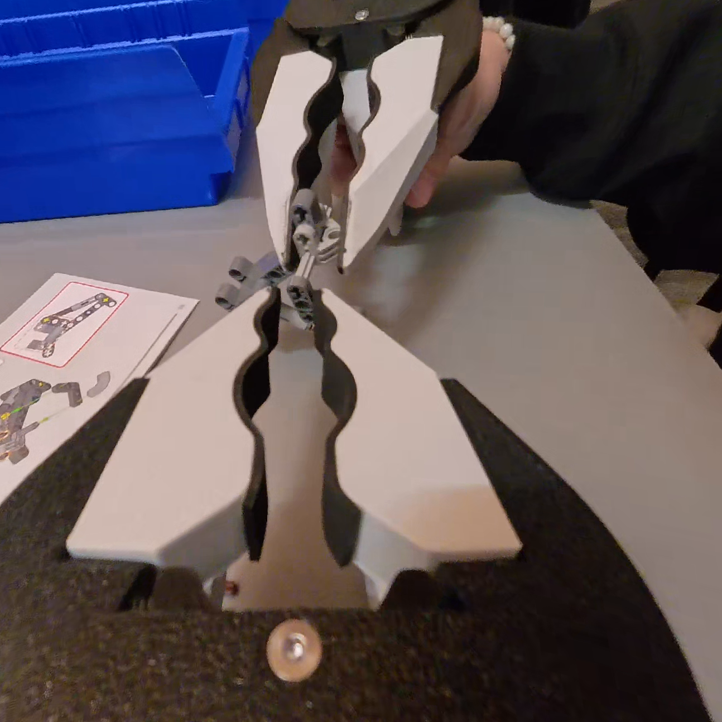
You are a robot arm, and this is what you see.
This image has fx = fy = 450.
depth at the blue bin near (6,130): 232 millimeters
depth at the assembly near (304,246): 149 millimeters
depth at the point at (534,320): 237 millimeters
depth at the point at (243,306): 120 millimeters
